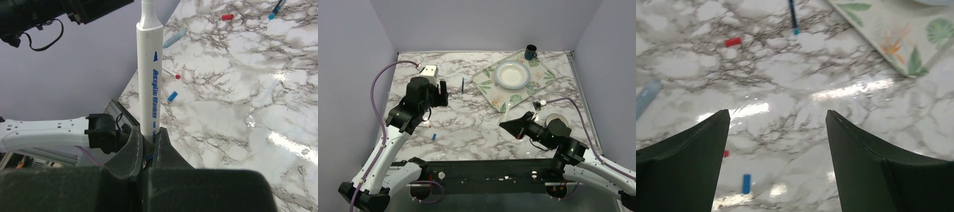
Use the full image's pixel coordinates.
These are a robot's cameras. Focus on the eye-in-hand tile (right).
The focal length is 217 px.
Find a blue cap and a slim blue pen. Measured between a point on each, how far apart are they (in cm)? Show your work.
Blue cap: pixel (745, 183), depth ≈ 36.6 cm
Slim blue pen: pixel (791, 7), depth ≈ 43.2 cm
Gap across the image ≈ 33.4 cm
Depth gap = 43.2 - 36.6 = 6.6 cm
Total distance = √(gap across the image² + depth gap²) = √(33.4² + 6.6²) = 34.0 cm
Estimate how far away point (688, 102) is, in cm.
38.8
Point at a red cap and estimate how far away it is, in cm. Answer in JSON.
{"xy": [732, 41], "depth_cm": 40.8}
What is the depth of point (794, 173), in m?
0.381
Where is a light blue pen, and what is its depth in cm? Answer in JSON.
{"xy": [639, 103], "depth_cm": 36.9}
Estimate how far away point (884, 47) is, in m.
0.434
